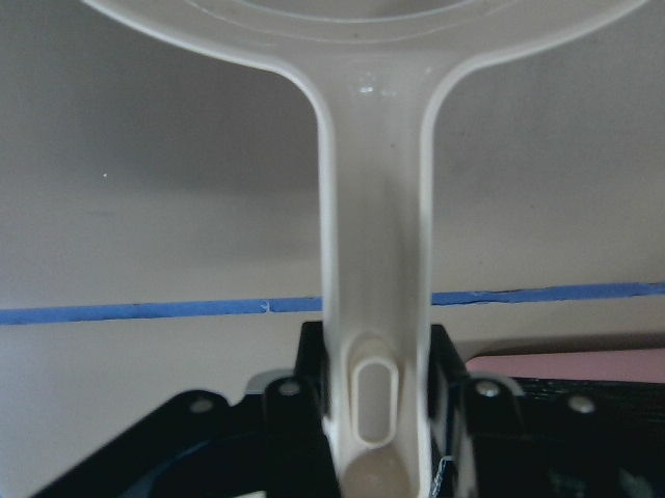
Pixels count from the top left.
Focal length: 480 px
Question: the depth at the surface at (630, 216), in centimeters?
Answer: About 24.7 centimeters from the camera.

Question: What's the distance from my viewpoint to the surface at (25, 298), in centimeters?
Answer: Looks like 24.0 centimeters.

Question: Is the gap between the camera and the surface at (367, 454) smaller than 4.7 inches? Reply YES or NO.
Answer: NO

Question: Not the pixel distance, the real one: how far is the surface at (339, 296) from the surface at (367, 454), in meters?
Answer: 0.052 meters or so.

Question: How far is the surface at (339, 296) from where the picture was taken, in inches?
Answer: I'd estimate 6.0 inches.

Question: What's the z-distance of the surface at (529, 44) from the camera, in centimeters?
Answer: It's roughly 15.9 centimeters from the lens.

